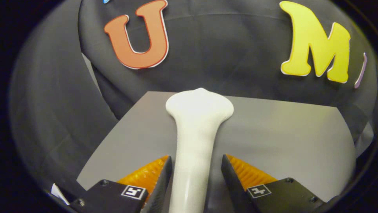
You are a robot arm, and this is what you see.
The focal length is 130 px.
[request] I want to know how far point (137,41) is from point (142,27). In centimetres, please. Digits only.
[reply] 6.1
[request] Tell me the distance from the viewpoint to point (197,61). In centimetres, please. Digits only.
[reply] 36.4
[request] Tell me the distance between the camera and point (137,41). In centimetres, please. Digits only.
[reply] 34.0
